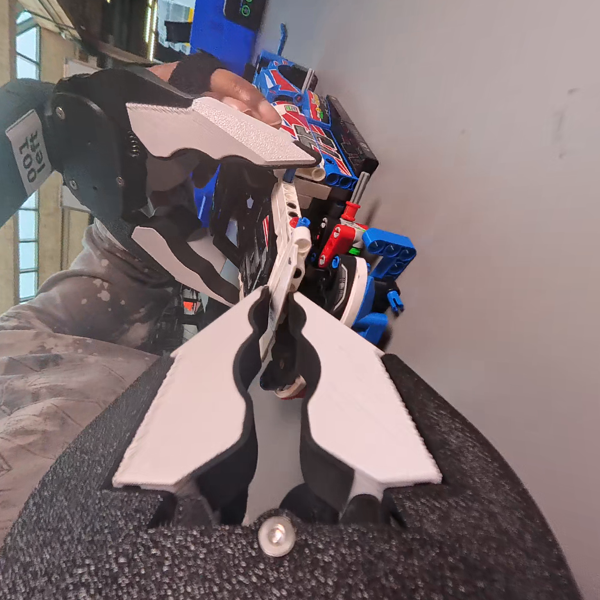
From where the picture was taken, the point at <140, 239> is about 22.6cm away.
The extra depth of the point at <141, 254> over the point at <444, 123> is 9.2cm.
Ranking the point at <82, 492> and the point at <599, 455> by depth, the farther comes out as the point at <599, 455>.
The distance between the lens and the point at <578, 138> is 9.6cm.
